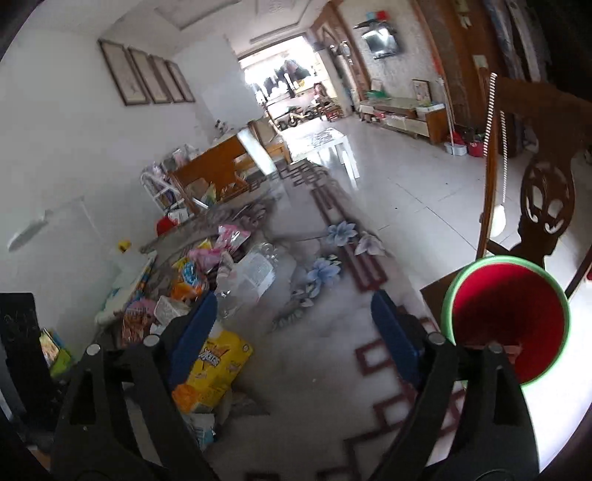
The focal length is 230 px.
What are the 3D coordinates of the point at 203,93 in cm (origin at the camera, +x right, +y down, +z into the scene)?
(-143.3, -217.3, 289.3)

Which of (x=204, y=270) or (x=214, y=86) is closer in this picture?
(x=204, y=270)

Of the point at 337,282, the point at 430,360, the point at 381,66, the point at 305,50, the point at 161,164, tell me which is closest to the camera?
the point at 430,360

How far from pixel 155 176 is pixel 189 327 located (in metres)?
1.34

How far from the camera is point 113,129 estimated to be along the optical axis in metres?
0.93

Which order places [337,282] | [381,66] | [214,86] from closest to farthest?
[337,282], [381,66], [214,86]

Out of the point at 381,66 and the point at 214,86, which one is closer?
the point at 381,66

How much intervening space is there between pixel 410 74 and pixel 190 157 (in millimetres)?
2734

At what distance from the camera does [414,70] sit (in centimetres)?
196.1

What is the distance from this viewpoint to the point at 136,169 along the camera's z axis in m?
1.10

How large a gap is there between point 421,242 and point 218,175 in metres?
1.14

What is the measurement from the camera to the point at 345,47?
296.6cm

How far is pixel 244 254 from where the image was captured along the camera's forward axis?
0.47 meters

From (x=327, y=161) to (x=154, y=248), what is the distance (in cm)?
228.8

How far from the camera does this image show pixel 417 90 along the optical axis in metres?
2.13

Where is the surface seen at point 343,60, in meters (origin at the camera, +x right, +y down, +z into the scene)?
(0.954, -3.306, 3.412)

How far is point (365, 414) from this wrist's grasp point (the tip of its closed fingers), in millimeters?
159

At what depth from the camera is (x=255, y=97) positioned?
10.754 feet

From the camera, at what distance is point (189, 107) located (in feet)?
7.79

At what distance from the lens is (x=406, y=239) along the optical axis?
126.6 centimetres

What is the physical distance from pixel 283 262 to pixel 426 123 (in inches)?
94.10

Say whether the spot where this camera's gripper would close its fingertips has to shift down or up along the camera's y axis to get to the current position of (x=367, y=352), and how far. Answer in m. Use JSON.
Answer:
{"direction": "down", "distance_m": 0.095}

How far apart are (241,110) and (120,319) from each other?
3.65 meters

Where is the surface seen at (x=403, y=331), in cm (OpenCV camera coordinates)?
(4.3, 3.9, 7.5)

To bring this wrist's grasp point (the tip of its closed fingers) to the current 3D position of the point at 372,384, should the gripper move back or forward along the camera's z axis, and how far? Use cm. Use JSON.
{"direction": "forward", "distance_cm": 5.4}

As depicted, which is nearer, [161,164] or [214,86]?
[161,164]

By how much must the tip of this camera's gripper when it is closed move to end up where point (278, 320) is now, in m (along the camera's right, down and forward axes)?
(-0.023, 0.089, 0.175)
